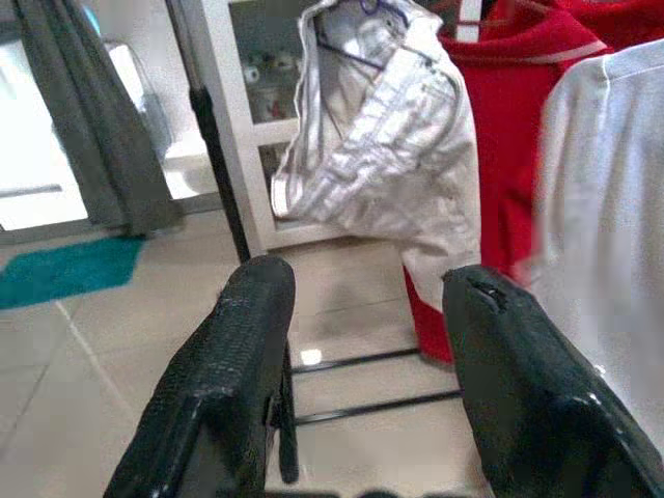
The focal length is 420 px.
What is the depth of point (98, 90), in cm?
118.1
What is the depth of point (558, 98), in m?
0.368
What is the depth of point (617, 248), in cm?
35.2
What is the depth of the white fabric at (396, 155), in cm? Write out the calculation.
Actual span ≈ 22.6 cm
Endpoints: (285, 155), (476, 155)
Apparent span = 476 - 285 = 191 px
Depth = focal length · actual span / apparent span = 420 · 22.6 / 191 = 49.7 cm
